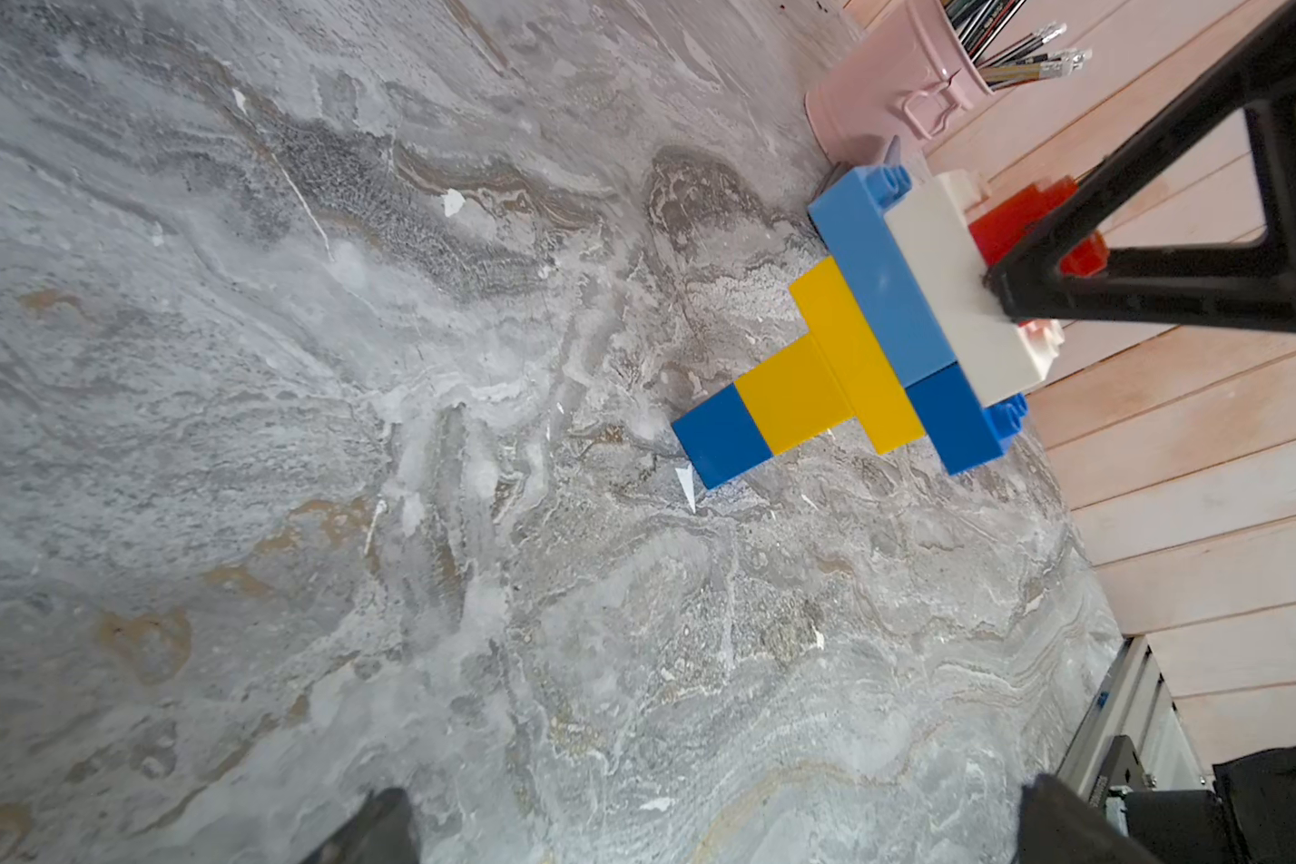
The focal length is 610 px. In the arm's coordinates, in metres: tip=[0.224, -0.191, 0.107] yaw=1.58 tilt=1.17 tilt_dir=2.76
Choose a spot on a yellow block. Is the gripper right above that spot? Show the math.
Yellow block: pixel (864, 344)
Where the gripper would land: (469, 826)
Offset right in the picture ≈ 0.059 m
Offset up in the picture ≈ 0.121 m
Picture right, in the arm's axes = (cos(yaw), sin(yaw)) = (cos(1.58), sin(1.58)) = (-0.009, 1.000)
Picture up, in the arm's axes = (-sin(yaw), cos(yaw)) = (-1.000, -0.009)
Move = offset right * picture right + offset up * picture up = 0.059 * (-0.009, 1.000) + 0.121 * (-1.000, -0.009) = (-0.122, 0.058) m
Goal = tip + move = (0.224, -0.191) + (-0.122, 0.058) = (0.102, -0.133) m
Distance to move = sqrt((-0.122)^2 + 0.058^2) = 0.135 m
Lined up (within 0.02 m)? 0.135 >= 0.02, so no
